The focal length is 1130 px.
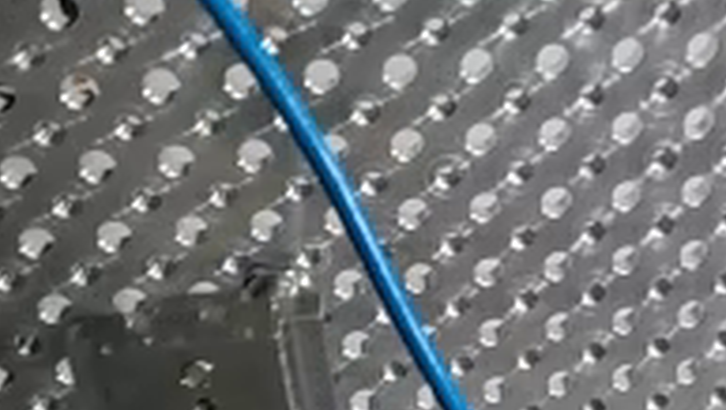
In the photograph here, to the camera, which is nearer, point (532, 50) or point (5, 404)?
point (532, 50)

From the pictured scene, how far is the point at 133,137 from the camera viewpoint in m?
0.311

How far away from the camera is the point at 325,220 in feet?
1.051

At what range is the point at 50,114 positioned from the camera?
12.11 inches

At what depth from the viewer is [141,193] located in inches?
12.45

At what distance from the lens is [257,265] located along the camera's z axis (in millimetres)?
325

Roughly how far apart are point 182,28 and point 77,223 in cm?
6.2

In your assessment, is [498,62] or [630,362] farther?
[630,362]

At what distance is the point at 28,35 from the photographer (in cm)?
30.0

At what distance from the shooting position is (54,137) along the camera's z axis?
0.309 meters

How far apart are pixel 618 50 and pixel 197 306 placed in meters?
0.137

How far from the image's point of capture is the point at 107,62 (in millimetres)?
303

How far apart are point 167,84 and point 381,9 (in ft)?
0.191

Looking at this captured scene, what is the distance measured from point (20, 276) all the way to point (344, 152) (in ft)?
0.311

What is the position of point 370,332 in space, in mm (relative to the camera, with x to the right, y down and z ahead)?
(2, 37, 333)

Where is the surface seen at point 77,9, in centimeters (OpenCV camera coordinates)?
(-6.9, -4.7, 29.8)

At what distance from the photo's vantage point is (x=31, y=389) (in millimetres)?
339

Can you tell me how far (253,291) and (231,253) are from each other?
1.2 centimetres

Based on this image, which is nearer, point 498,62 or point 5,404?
point 498,62

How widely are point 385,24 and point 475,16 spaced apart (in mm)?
23

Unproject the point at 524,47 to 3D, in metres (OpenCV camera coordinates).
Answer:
(0.043, -0.042, 0.301)
